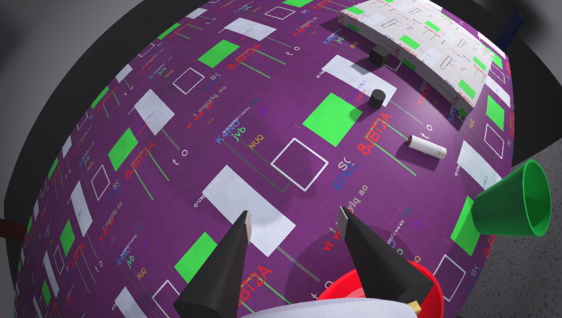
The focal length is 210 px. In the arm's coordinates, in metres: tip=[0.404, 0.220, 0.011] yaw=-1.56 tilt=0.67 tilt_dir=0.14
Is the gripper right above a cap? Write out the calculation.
Cap: at (376, 99)
Spot straight below the gripper: (297, 223)
Gap right in the image ≈ 0.099 m
Gap up in the image ≈ 0.125 m
Image right, in the arm's axes = (cos(yaw), sin(yaw)) = (cos(-1.56), sin(-1.56)) = (0.011, -1.000)
Image up, in the arm's axes = (-sin(yaw), cos(yaw)) = (1.000, 0.011)
Move = gap right × image right + gap up × image up = 0.099 × (0.011, -1.000) + 0.125 × (1.000, 0.011) = (0.126, -0.098) m
Target = tip + move = (0.404, 0.220) + (0.126, -0.098) = (0.530, 0.122) m
Distance to move = √(0.126² + (-0.098)²) = 0.160 m
Lined up (within 0.02 m)? 0.160 ≥ 0.02, so no
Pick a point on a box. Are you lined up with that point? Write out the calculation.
Box: at (426, 46)
Spot straight below the gripper: (297, 223)
Gap right in the image ≈ 0.224 m
Gap up in the image ≈ 0.232 m
Image right, in the arm's axes = (cos(yaw), sin(yaw)) = (cos(-1.56), sin(-1.56)) = (0.011, -1.000)
Image up, in the arm's axes = (-sin(yaw), cos(yaw)) = (1.000, 0.011)
Move = gap right × image right + gap up × image up = 0.224 × (0.011, -1.000) + 0.232 × (1.000, 0.011) = (0.234, -0.221) m
Target = tip + move = (0.404, 0.220) + (0.234, -0.221) = (0.638, -0.001) m
Distance to move = √(0.234² + (-0.221)²) = 0.322 m
Lined up (within 0.02 m)? 0.322 ≥ 0.02, so no
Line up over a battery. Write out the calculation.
Battery: at (426, 147)
Spot straight below the gripper: (297, 223)
Gap right in the image ≈ 0.150 m
Gap up in the image ≈ 0.064 m
Image right, in the arm's axes = (cos(yaw), sin(yaw)) = (cos(-1.56), sin(-1.56)) = (0.011, -1.000)
Image up, in the arm's axes = (-sin(yaw), cos(yaw)) = (1.000, 0.011)
Move = gap right × image right + gap up × image up = 0.150 × (0.011, -1.000) + 0.064 × (1.000, 0.011) = (0.066, -0.149) m
Target = tip + move = (0.404, 0.220) + (0.066, -0.149) = (0.470, 0.071) m
Distance to move = √(0.066² + (-0.149)²) = 0.163 m
Lined up before moving (within 0.02 m)? 0.163 ≥ 0.02, so no
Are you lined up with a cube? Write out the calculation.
Cube: at (379, 55)
Spot straight below the gripper: (297, 223)
Gap right in the image ≈ 0.127 m
Gap up in the image ≈ 0.201 m
Image right, in the arm's axes = (cos(yaw), sin(yaw)) = (cos(-1.56), sin(-1.56)) = (0.011, -1.000)
Image up, in the arm's axes = (-sin(yaw), cos(yaw)) = (1.000, 0.011)
Move = gap right × image right + gap up × image up = 0.127 × (0.011, -1.000) + 0.201 × (1.000, 0.011) = (0.202, -0.125) m
Target = tip + move = (0.404, 0.220) + (0.202, -0.125) = (0.606, 0.095) m
Distance to move = √(0.202² + (-0.125)²) = 0.238 m
Lined up (within 0.02 m)? 0.238 ≥ 0.02, so no
